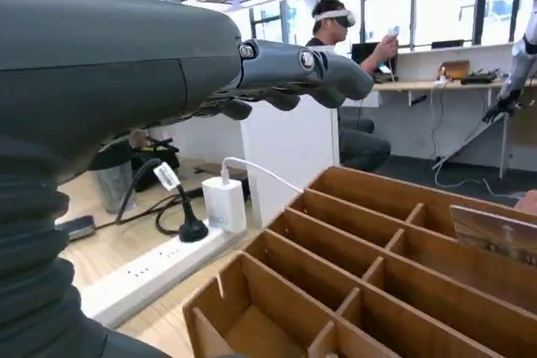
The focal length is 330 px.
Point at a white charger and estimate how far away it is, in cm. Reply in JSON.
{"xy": [223, 203], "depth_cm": 40.8}
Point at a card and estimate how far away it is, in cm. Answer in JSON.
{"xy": [515, 240], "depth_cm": 15.8}
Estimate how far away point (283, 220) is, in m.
0.28
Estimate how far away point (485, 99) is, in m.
2.23
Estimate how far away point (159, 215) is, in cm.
54.3
